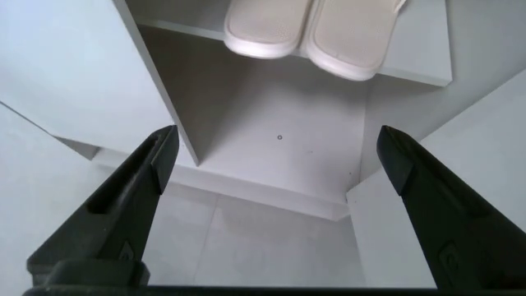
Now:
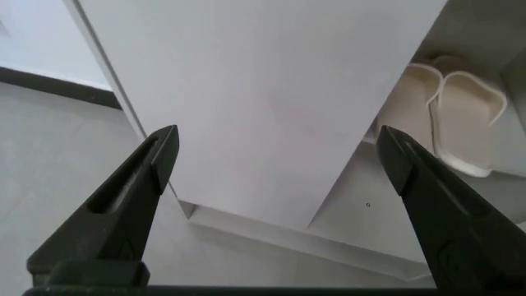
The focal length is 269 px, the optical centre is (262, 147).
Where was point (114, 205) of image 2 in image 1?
on the gripper
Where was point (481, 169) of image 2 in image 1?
[359, 70]
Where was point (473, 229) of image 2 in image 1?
on the gripper
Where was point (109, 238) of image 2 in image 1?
on the gripper
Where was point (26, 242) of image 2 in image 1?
out of view
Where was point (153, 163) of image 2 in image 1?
on the gripper
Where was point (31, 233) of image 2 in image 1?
out of view
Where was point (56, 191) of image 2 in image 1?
out of view
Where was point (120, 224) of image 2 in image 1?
on the gripper
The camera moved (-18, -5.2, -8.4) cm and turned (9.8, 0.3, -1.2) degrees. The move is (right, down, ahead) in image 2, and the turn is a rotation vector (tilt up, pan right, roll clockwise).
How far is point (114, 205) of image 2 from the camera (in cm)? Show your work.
In image 1: it moves with the camera, so can't triangulate
Depth ≈ 7.9 cm
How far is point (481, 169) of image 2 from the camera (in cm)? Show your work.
In image 1: (359, 70)
Lens distortion: small
Without the rotation = (359, 70) rotated by (-9.8, -0.3, 1.2) degrees = (355, 120)
Parallax in x = 355 − 481 = -126 px
Pixels from centre = 355 − 262 = 93 px
Depth = (focal length × move right − pixels from centre × move ahead) ÷ parallax = (269 × (-18) − 93 × (-8.4)) ÷ (-126) = (-4842 − (-781.2)) ÷ (-126) = -4060.8 ÷ (-126) = 32.2 cm
